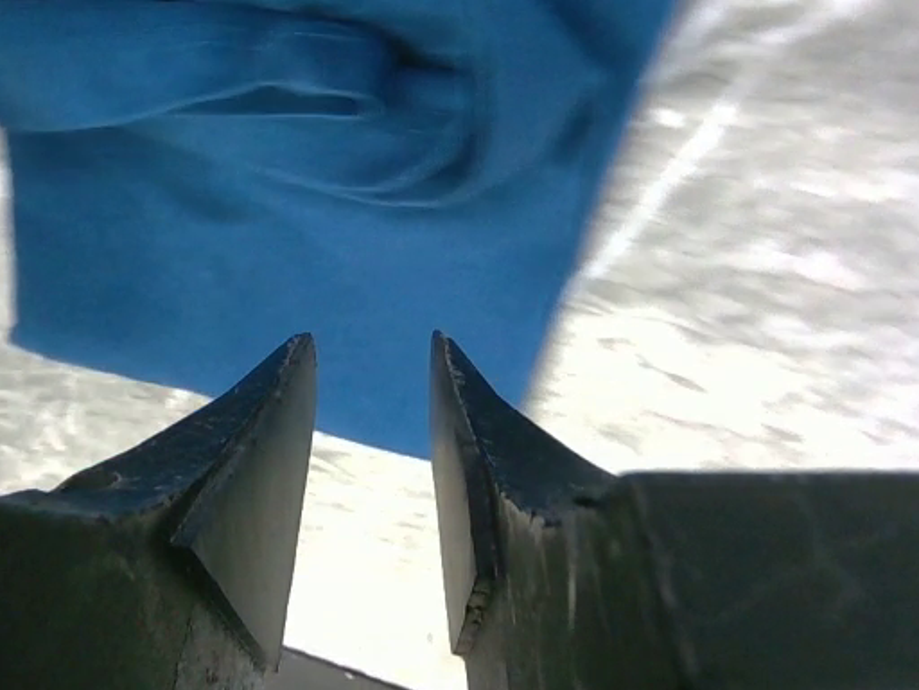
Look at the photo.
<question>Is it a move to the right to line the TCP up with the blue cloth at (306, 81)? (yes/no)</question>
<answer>No</answer>
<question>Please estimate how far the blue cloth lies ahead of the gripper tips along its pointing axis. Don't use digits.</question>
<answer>Six centimetres</answer>
